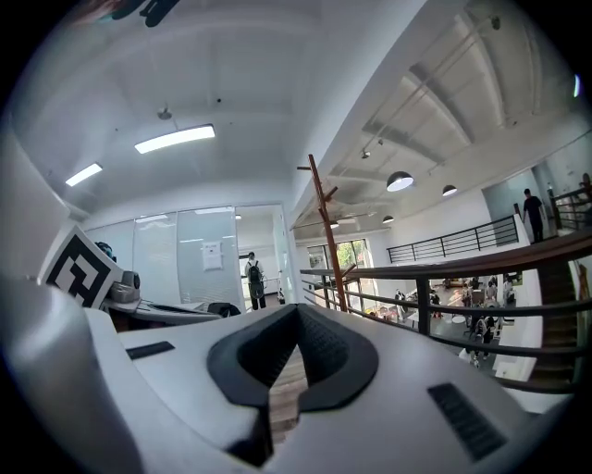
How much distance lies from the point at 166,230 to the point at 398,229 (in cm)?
798.6

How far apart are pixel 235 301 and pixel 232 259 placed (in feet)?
2.44

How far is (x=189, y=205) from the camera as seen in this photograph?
2.28 m

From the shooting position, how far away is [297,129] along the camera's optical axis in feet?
6.39

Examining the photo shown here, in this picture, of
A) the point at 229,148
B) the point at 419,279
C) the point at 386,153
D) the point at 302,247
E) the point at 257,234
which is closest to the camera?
the point at 419,279

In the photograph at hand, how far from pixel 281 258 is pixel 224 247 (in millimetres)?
1324

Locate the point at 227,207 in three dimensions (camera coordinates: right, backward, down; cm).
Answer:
(-136.7, -251.9, -54.9)

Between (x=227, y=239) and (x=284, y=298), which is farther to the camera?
(x=284, y=298)

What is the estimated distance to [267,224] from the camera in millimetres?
5031

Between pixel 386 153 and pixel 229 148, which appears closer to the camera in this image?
pixel 229 148

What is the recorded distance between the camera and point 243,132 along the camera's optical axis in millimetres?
2123

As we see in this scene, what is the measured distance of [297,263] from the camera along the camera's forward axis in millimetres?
2596

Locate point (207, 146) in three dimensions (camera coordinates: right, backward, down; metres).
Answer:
(-1.722, -2.142, -1.711)

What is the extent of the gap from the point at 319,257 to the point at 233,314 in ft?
17.82

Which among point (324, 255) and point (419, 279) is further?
point (324, 255)

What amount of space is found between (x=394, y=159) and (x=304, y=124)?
3263 millimetres

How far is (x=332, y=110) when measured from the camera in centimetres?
106.0

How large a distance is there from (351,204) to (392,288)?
4230 millimetres

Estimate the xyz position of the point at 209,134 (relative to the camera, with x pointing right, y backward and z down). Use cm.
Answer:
(-116.9, -143.6, -134.6)

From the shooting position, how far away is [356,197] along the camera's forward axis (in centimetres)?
533.4

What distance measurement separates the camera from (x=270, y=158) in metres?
2.92

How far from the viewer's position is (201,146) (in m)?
2.06

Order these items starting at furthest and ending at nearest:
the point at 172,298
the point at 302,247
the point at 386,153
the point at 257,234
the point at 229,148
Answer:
1. the point at 302,247
2. the point at 257,234
3. the point at 386,153
4. the point at 229,148
5. the point at 172,298
